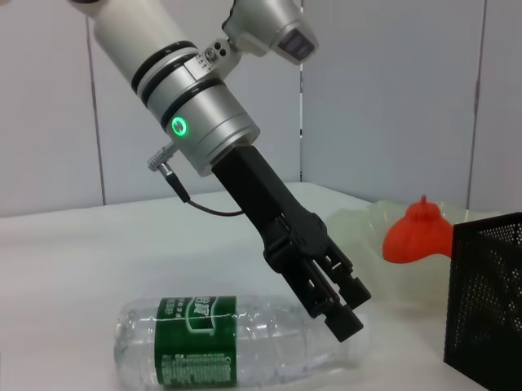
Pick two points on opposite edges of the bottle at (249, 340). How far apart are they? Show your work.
Actual span ≈ 20.3 cm
Endpoints: (114, 346), (368, 336)
Span in the image = √((368 - 114)² + (346 - 336)²) = 254 px
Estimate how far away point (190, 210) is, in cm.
83.6
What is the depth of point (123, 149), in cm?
87.1
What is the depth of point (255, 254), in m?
0.62
